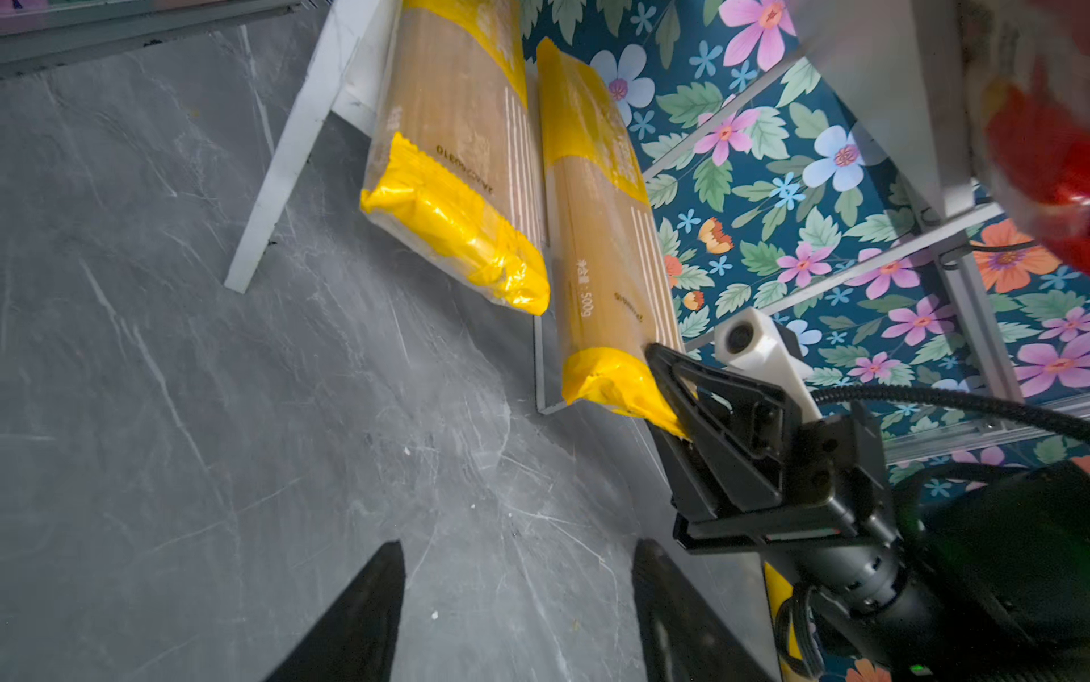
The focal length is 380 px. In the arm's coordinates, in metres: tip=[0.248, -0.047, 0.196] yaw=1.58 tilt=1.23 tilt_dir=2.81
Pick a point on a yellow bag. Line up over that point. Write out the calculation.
Yellow bag: at (615, 311)
Where the gripper would land: (277, 610)
Offset right in the picture ≈ 0.054 m
Offset up in the picture ≈ 0.104 m
Picture right, in the arm's axes = (cos(yaw), sin(yaw)) = (cos(1.58), sin(1.58)) = (-0.009, 1.000)
Picture up, in the arm's axes = (-sin(yaw), cos(yaw)) = (-1.000, -0.009)
Move = offset right * picture right + offset up * picture up = 0.054 * (-0.009, 1.000) + 0.104 * (-1.000, -0.009) = (-0.104, 0.053) m
Target = tip + move = (0.248, -0.047) + (-0.104, 0.053) = (0.144, 0.006) m
Distance to move = sqrt((-0.104)^2 + 0.053^2) = 0.117 m
Lined up before moving (within 0.02 m)? 0.117 >= 0.02, so no
